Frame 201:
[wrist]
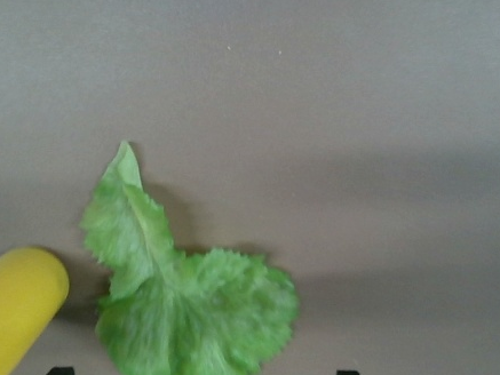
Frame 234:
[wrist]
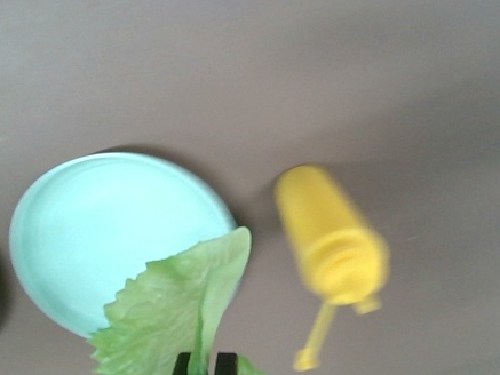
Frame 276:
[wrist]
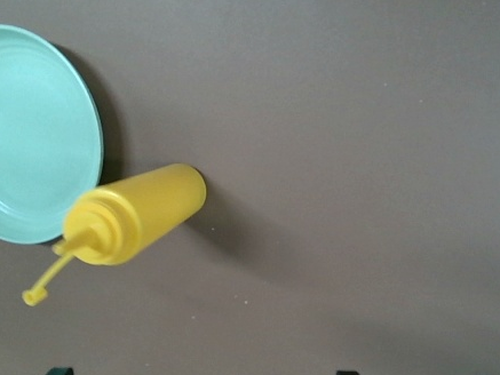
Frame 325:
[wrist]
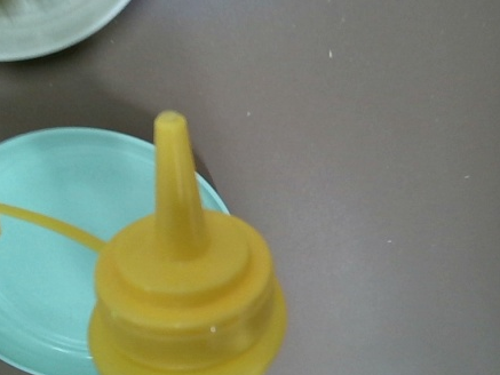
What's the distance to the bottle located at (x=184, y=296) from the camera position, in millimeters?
84

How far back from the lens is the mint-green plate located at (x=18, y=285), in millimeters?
304

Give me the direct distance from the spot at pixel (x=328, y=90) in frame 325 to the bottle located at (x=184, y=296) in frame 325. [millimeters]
230

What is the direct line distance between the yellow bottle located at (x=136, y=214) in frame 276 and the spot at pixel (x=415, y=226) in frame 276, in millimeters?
213

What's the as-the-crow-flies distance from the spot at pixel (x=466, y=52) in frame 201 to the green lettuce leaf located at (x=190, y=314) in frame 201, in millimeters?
220

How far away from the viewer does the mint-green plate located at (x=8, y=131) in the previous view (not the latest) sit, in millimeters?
427

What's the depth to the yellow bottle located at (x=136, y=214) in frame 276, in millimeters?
258

